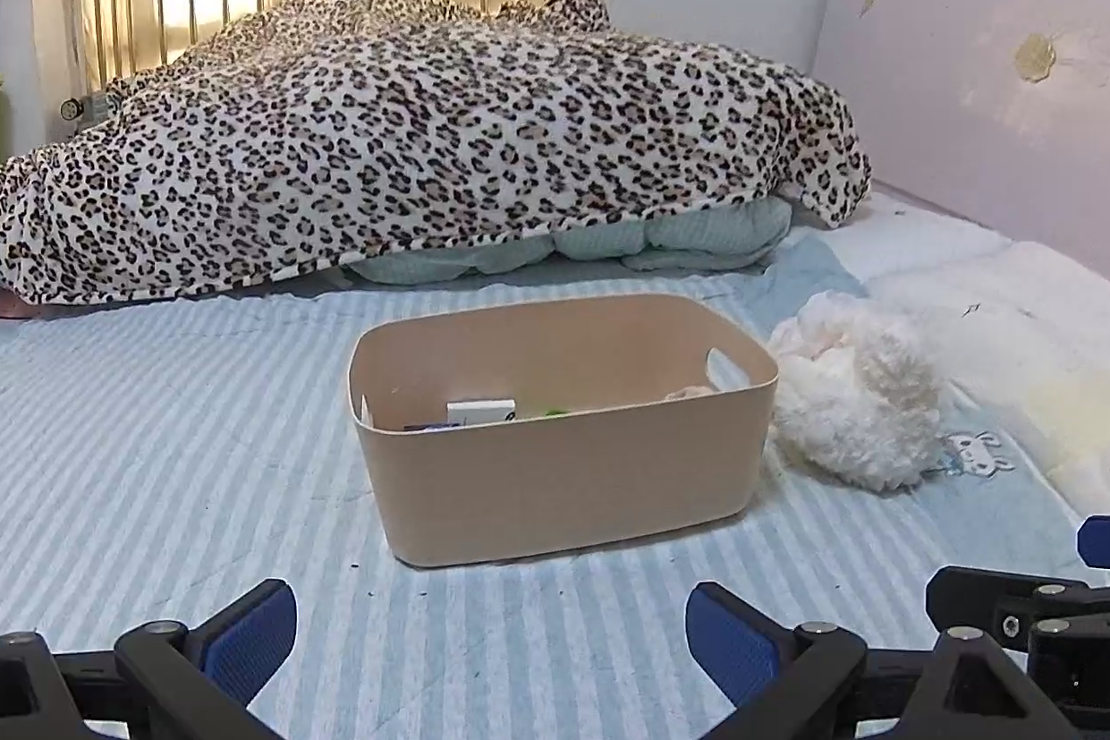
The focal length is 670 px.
Can I get the width of the bin? A rough figure will do.
Approximately 266 mm
Need to know the nearer one: the leopard blanket or the plush toy.
The plush toy
How far do you reckon the plush toy at (855, 405) is from the striped sheet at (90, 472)? A rough figure will do.
Approximately 663 mm
Straight-line distance, the bin at (564, 463) to the leopard blanket at (421, 141)? A rough figure will do.
Approximately 603 mm
